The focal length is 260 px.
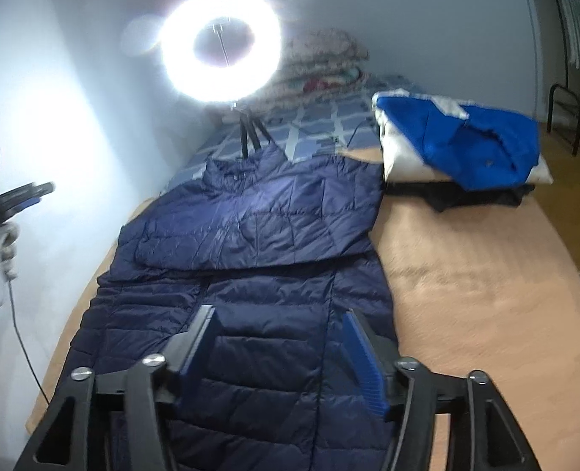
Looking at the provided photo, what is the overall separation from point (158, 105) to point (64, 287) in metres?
0.826

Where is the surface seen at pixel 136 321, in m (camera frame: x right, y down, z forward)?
(-0.236, 0.133, 0.338)

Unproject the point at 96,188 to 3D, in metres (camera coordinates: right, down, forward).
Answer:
(-0.529, -0.134, 0.561)

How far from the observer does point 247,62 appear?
0.578 m

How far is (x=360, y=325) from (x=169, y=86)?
4.255 feet

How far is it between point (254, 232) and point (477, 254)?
0.330m

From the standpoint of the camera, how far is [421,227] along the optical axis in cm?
35.1

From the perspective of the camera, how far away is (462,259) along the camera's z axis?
0.288 metres

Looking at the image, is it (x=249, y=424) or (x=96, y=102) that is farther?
(x=96, y=102)

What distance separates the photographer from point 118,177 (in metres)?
0.654

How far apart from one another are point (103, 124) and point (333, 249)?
0.766 metres

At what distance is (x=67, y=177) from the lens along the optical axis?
460mm

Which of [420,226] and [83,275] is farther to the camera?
[83,275]

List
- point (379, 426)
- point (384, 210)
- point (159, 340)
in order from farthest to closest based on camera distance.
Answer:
point (384, 210) → point (159, 340) → point (379, 426)

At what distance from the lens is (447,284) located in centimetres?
27.3

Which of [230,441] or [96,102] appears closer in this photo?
[230,441]

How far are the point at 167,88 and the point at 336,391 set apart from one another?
1.280 m

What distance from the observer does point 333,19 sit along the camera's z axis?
3.709 ft

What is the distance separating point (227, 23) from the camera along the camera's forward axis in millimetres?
504

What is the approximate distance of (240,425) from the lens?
0.204 metres

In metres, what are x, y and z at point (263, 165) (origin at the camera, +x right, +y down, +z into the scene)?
(-0.057, -0.151, 0.547)

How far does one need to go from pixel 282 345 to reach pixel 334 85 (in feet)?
3.499

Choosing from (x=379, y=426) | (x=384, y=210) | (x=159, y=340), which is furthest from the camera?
(x=384, y=210)
